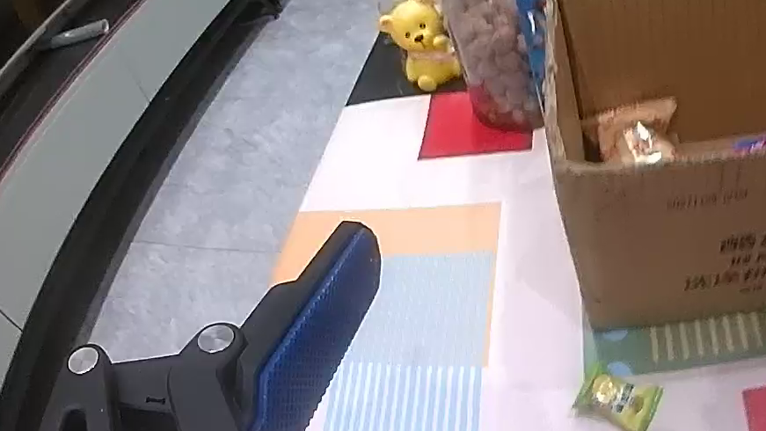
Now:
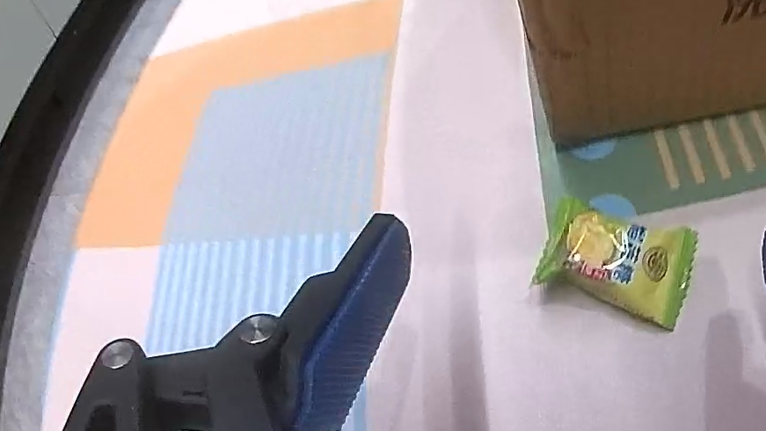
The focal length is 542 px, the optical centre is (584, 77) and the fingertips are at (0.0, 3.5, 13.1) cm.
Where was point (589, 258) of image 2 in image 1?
[602, 398]
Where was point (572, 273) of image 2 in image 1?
[593, 404]
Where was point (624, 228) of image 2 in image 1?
[622, 385]
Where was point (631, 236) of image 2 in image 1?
[625, 389]
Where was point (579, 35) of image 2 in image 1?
[607, 294]
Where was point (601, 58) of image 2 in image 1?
[619, 301]
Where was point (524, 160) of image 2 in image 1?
[574, 336]
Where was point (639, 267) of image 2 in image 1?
[627, 405]
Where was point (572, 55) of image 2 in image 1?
[604, 301]
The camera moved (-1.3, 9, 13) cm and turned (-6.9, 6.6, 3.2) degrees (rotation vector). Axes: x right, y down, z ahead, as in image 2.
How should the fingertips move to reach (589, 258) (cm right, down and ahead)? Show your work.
Match in image 1: (602, 398)
Lens distortion: too large to triangulate
Estimated depth ~ 13.7 cm
Right of the camera ~ 0.1 cm
Down from the camera ~ 4.8 cm
Offset = (right, down, depth) - fingertips = (0.1, 4.8, 13.7) - (0.0, 3.5, 13.1) = (0.1, 1.3, 0.6) cm
Between the fingers? maybe
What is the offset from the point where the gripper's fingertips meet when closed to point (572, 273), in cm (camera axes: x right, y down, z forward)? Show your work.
Match in image 1: (593, 404)
Lens distortion: too large to triangulate
Estimated depth ~ 13.7 cm
Right of the camera ~ -0.3 cm
Down from the camera ~ 5.2 cm
Offset = (right, down, depth) - fingertips = (-0.3, 5.2, 13.7) - (0.0, 3.5, 13.1) = (-0.3, 1.7, 0.6) cm
Between the fingers? no
